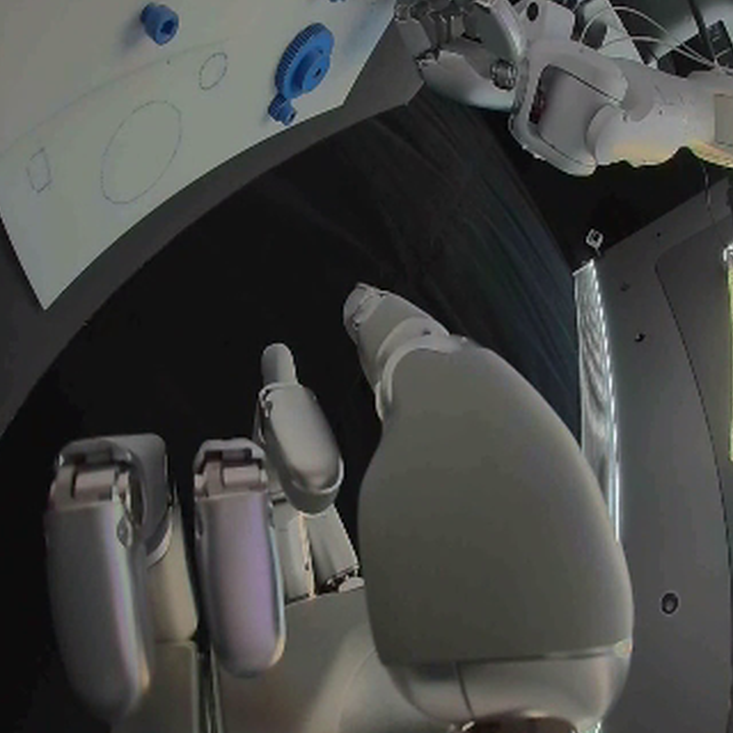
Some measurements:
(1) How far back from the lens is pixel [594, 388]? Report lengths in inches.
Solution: The camera is 67.3 inches from pixel [594, 388].
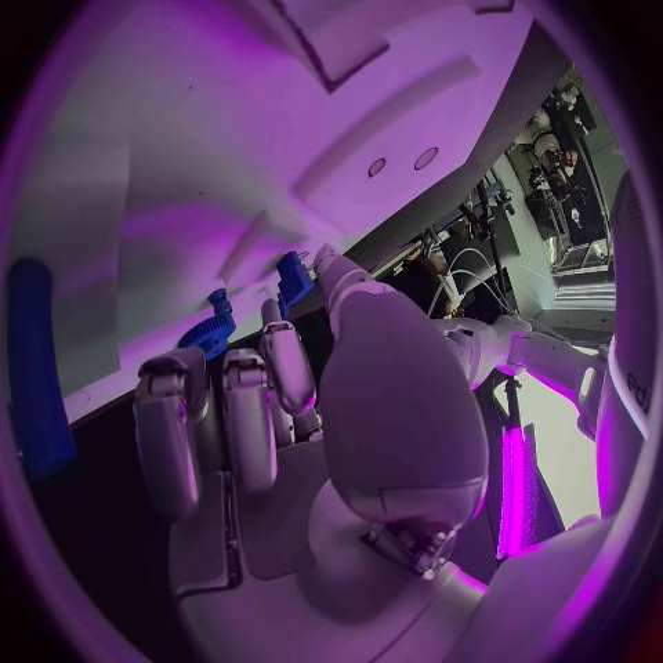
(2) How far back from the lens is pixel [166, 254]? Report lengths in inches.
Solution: The camera is 2.5 inches from pixel [166, 254].
